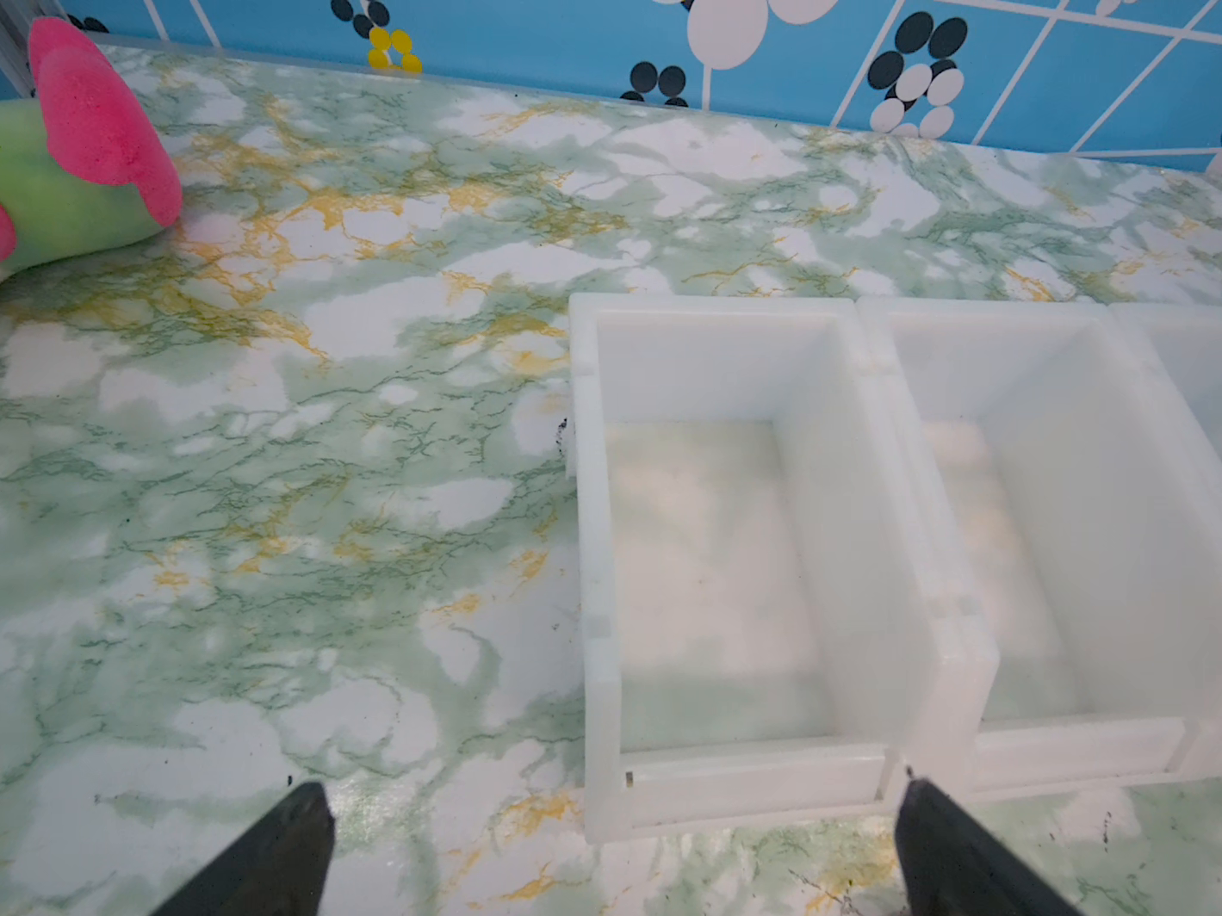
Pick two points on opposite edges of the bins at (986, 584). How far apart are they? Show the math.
Actual span ≈ 18.7 cm
Edge pixels: (985, 303), (988, 801)
Span in pixels = √((988 − 985)² + (801 − 303)²) = 498 px
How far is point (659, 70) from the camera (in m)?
0.434
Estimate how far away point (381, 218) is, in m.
0.342
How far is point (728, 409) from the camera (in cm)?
29.4
